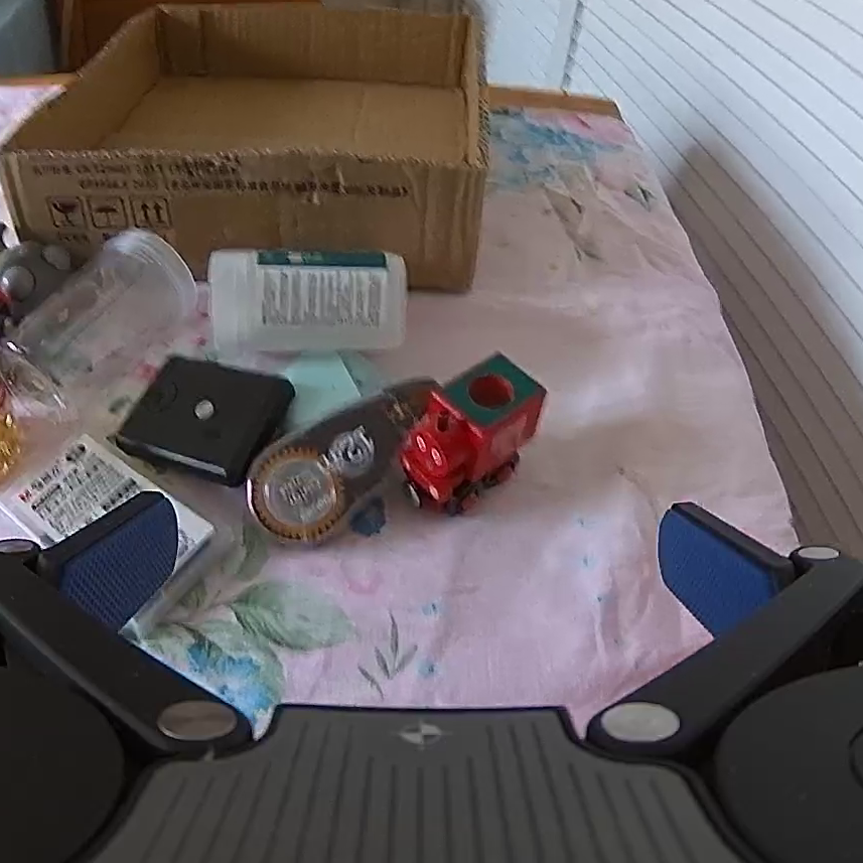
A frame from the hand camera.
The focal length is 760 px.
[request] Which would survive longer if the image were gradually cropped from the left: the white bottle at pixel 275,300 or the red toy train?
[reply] the red toy train
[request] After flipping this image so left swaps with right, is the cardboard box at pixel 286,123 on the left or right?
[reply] right
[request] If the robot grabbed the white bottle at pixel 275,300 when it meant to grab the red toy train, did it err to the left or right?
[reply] left
